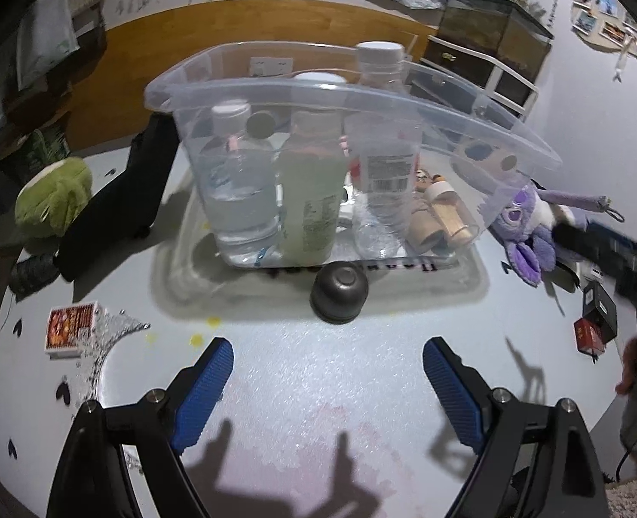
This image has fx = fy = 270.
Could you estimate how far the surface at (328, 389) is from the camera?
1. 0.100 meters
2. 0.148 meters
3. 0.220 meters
3
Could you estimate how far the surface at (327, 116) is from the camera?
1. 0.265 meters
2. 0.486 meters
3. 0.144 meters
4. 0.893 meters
3
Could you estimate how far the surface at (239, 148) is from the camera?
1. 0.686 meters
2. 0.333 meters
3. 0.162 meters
3
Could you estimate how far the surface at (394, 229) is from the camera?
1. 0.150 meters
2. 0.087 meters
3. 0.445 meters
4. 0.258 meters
4
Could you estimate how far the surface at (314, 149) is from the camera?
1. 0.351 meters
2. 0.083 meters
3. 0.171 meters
3
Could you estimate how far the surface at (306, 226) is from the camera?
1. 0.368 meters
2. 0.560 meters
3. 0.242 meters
3
